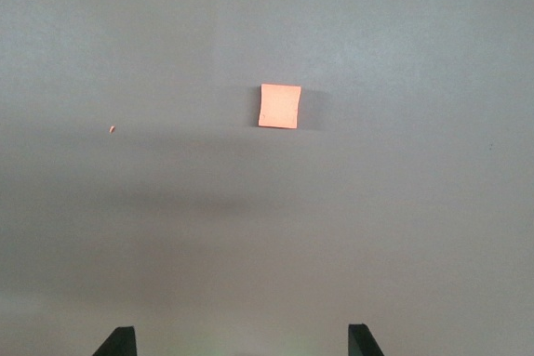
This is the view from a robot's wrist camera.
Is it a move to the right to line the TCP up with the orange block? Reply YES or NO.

YES

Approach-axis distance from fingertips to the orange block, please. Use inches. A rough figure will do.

16 in

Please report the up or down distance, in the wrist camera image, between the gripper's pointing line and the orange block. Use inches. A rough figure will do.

7 in up

